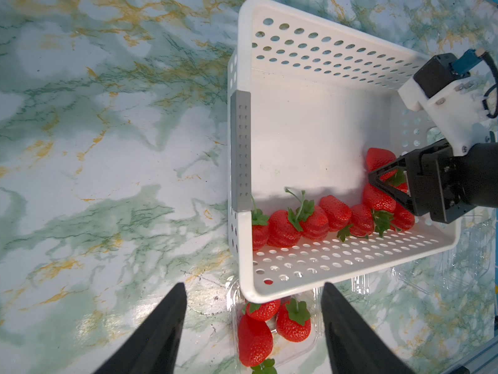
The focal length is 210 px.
> How far in front of the tool tip does the white basket seen at (307, 117) sit along the approach axis, ignoring sideways offset, in centimetres?
The white basket seen at (307, 117) is 20.9cm ahead.
> What lateral and vertical jog brings the TCP onto the line toward the strawberry seen at (255, 338), in centimetres?
The offset is 0.7cm to the right and 15.4cm down.
> Sideways adjustment for the white basket seen at (307, 117), in centimetres?
For the white basket seen at (307, 117): 7.5cm to the right.
> How far forward is the strawberry seen at (255, 338), measured from the fingertips along where the gripper points, in centimetres?
Around 6.3cm to go.
